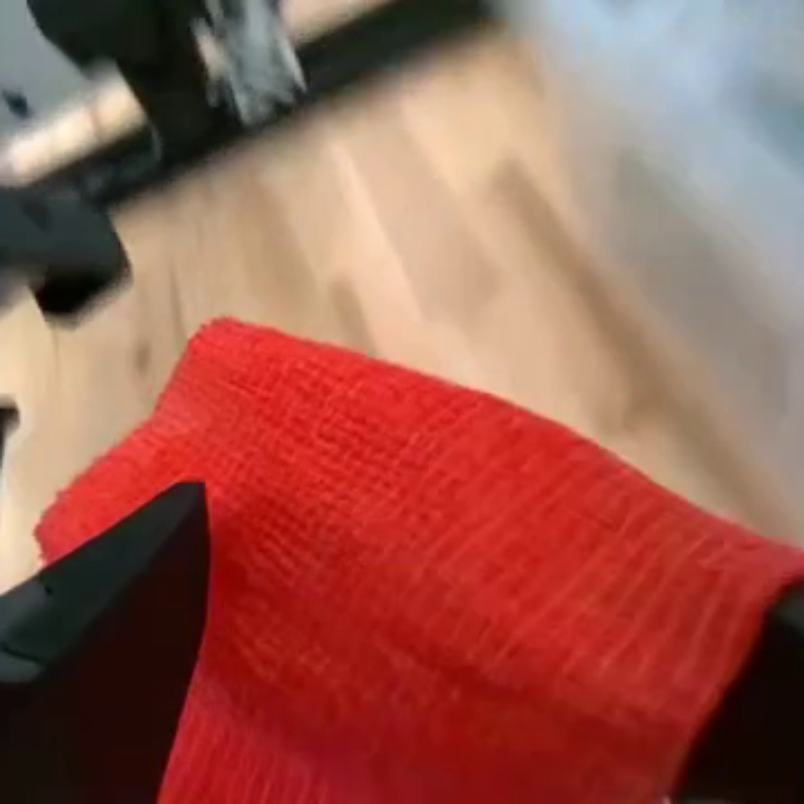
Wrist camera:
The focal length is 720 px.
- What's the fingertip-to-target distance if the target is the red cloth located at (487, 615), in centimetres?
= 2.6
